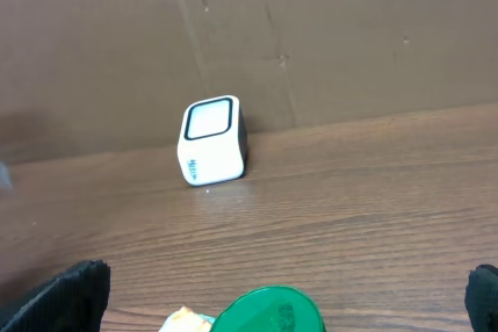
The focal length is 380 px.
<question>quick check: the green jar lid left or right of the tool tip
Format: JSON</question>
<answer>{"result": "left"}</answer>
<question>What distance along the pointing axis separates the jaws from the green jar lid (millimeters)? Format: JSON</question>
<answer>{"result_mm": 75}</answer>
